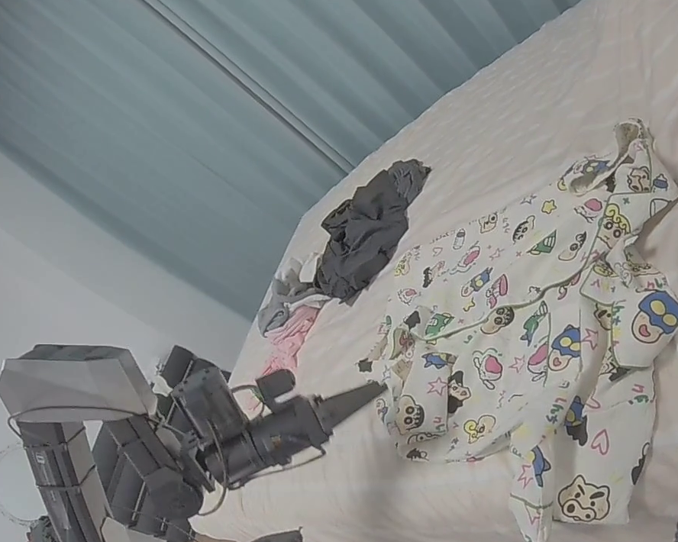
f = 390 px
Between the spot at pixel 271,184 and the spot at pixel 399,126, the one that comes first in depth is the spot at pixel 399,126.
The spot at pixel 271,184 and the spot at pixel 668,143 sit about 2.1 m from each other.
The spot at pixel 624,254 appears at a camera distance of 0.3 m.
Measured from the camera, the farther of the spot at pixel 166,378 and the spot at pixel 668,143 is the spot at pixel 166,378.
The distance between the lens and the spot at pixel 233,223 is 2.6 m.
